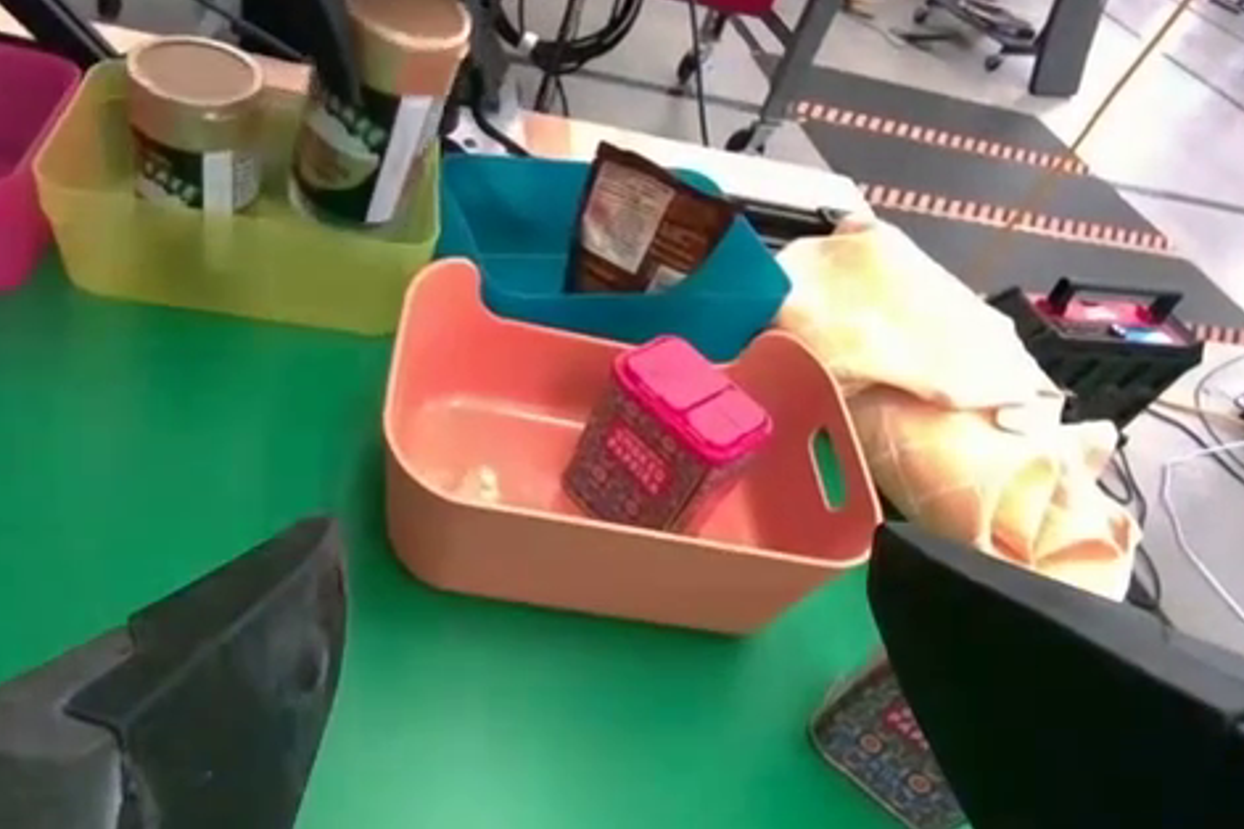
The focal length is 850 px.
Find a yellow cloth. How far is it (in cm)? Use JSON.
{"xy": [983, 465], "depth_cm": 44.2}
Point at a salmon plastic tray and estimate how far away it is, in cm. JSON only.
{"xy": [495, 378], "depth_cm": 43.5}
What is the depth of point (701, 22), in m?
3.036
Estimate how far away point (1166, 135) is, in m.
4.215
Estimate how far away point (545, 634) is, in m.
0.361
